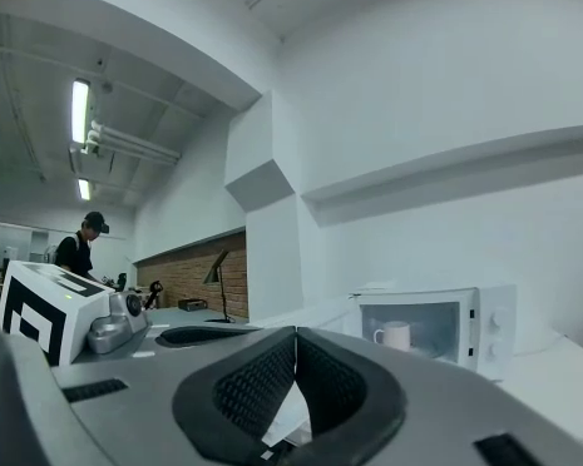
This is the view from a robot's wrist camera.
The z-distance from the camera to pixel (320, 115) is 95 cm.
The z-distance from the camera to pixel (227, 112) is 177 cm.
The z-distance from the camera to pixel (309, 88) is 104 cm.
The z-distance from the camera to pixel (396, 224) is 80 cm.
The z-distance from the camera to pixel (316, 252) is 98 cm.
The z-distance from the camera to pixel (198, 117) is 218 cm.
